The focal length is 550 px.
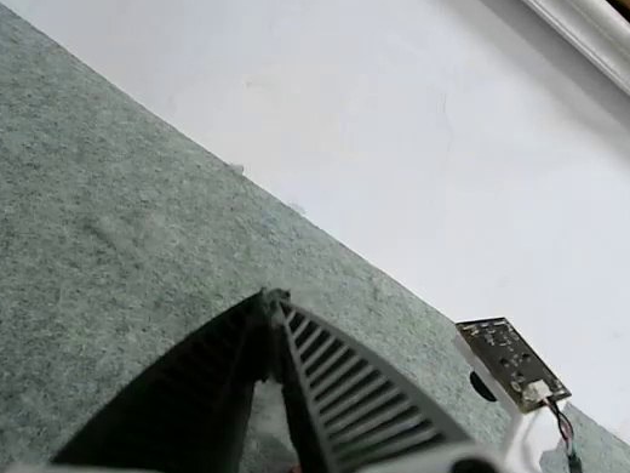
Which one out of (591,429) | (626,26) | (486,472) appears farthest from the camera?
(591,429)

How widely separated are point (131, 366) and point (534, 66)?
0.354m

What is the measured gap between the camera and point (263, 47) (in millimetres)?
422

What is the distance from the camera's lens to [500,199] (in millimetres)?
467

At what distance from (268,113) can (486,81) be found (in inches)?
6.78

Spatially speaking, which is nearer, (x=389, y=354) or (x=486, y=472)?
(x=486, y=472)

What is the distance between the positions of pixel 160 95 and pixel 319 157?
140 mm

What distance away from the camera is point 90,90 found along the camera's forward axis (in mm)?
407

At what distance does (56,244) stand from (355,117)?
25.3cm

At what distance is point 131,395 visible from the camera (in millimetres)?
96

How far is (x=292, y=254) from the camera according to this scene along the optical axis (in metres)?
0.424

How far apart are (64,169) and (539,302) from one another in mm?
416

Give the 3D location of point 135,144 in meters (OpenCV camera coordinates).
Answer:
(-0.131, -0.066, 0.393)

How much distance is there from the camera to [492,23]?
404 millimetres

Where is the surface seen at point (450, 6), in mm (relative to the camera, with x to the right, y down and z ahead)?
(98, -168, 401)

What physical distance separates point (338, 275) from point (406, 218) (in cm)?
8.5

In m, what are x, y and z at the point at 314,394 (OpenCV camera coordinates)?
(0.000, 0.028, 0.099)

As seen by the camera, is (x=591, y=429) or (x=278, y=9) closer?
(x=278, y=9)

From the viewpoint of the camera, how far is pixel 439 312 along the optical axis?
51.7 centimetres

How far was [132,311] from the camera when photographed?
0.926 feet

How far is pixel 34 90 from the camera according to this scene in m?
0.364

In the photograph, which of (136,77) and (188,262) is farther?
(136,77)

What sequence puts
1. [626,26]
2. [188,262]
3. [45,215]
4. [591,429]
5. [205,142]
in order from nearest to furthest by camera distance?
[45,215]
[188,262]
[626,26]
[205,142]
[591,429]
